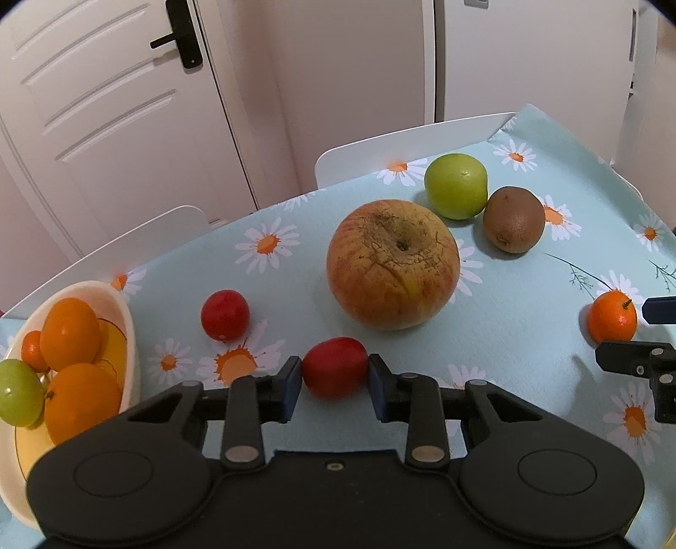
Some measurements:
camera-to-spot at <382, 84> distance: 400mm.
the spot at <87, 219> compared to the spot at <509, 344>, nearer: The spot at <509, 344>.
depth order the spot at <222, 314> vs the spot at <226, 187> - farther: The spot at <226, 187>.
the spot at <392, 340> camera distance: 183mm.
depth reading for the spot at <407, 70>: 331mm.
